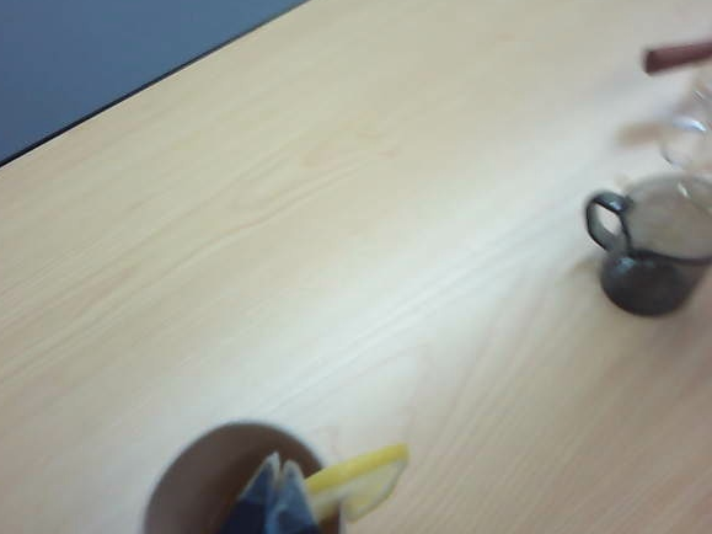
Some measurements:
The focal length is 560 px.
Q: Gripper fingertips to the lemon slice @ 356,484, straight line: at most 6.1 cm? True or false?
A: false
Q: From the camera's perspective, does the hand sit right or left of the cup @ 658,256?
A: left
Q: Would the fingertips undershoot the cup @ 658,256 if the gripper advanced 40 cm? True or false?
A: false
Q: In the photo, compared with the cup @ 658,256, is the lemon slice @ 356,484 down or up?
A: down
